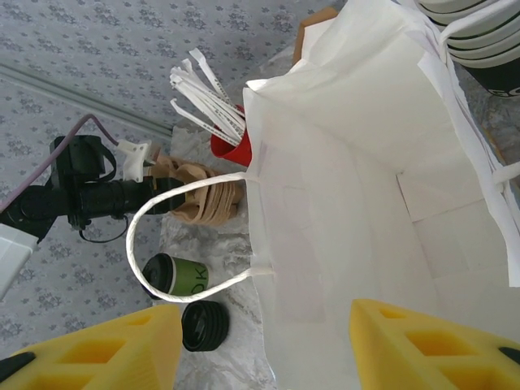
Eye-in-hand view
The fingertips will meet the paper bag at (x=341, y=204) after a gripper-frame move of 0.07 m to the right, 0.05 m down and 0.18 m forward.
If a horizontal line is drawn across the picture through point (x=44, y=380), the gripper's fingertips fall above it.
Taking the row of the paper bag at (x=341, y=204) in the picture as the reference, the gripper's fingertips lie below it.
